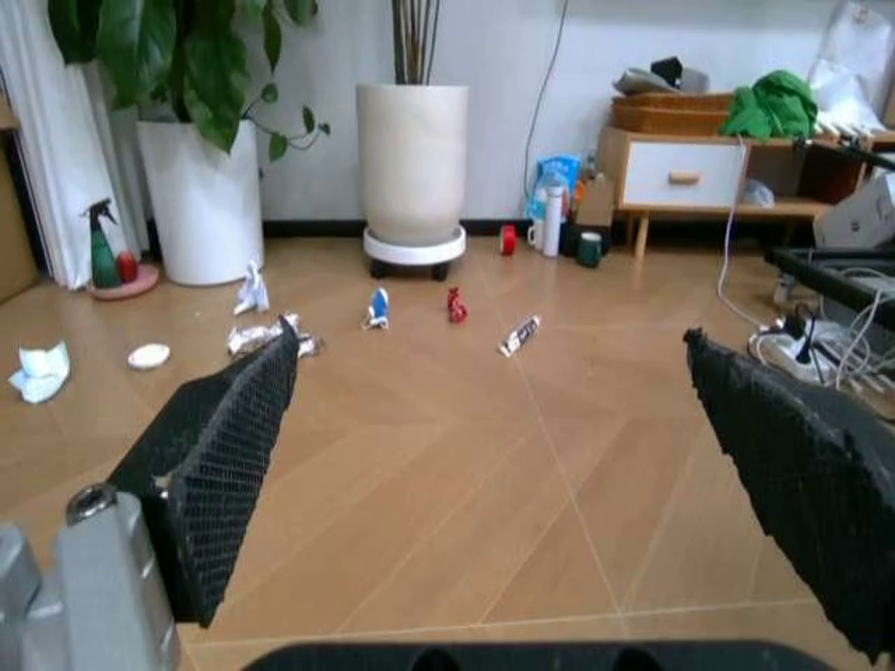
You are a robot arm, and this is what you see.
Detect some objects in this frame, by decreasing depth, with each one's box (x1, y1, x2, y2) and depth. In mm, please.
- red tape roll: [501, 225, 516, 256], 1836 mm
- white bottle: [543, 186, 564, 257], 1807 mm
- dark green mug: [578, 232, 601, 268], 1734 mm
- wooden TV cabinet: [597, 126, 864, 259], 1731 mm
- green cloth: [720, 70, 818, 138], 1717 mm
- white plant pot: [138, 120, 264, 285], 1472 mm
- white plant pot: [357, 85, 468, 246], 1453 mm
- green spray bottle: [84, 199, 122, 289], 1440 mm
- crumpled white tissue: [234, 261, 268, 316], 1394 mm
- red candy wrapper: [448, 287, 468, 323], 1362 mm
- blue candy wrapper: [362, 287, 389, 330], 1354 mm
- silver candy wrapper: [499, 315, 541, 358], 1253 mm
- crumpled white tissue: [8, 341, 70, 404], 1024 mm

